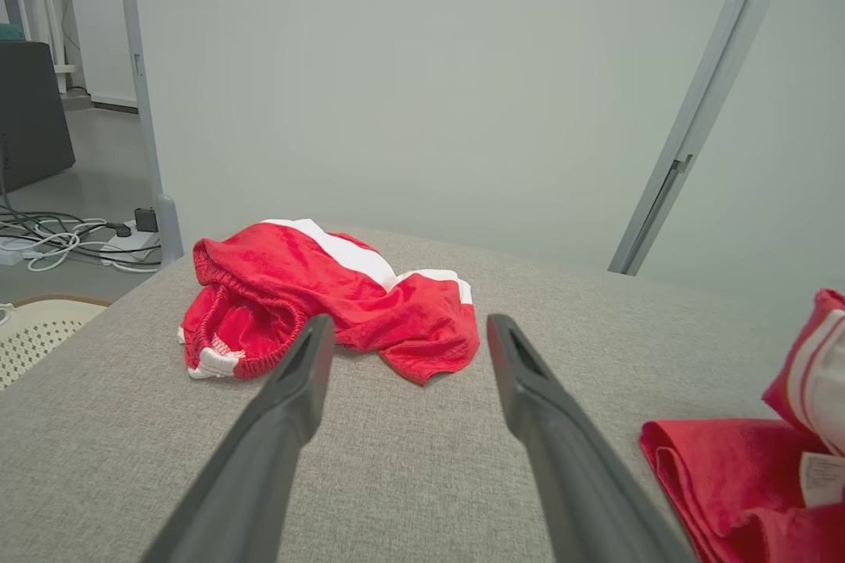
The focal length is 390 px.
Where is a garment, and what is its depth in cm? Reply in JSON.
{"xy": [289, 272], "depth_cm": 28.1}
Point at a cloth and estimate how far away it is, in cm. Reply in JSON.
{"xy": [723, 462], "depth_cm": 21.3}
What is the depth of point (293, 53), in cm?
67.1
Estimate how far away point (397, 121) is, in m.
0.708
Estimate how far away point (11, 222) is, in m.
1.117
